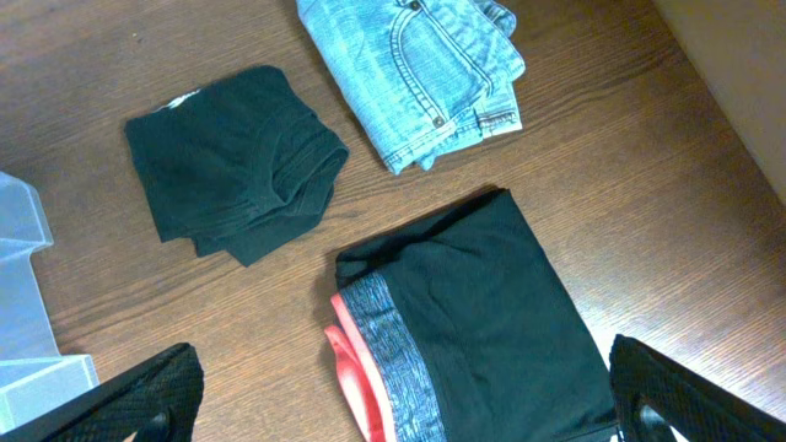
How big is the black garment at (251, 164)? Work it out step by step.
Actual size ≈ 16.5 cm
Edges: (151, 209), (330, 130)
Size in the image = √((330 - 151)² + (209 - 130)²) = 196 px
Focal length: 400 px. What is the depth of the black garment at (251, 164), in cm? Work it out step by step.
Depth = focal length · actual size / size in the image = 400 · 16.5 / 196 = 33.7 cm
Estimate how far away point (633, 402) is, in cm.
7.9
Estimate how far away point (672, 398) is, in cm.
7.0
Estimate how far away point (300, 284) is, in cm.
35.3
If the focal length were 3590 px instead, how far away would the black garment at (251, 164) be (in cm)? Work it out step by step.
Depth = focal length · actual size / size in the image = 3590 · 16.5 / 196 = 302.2 cm
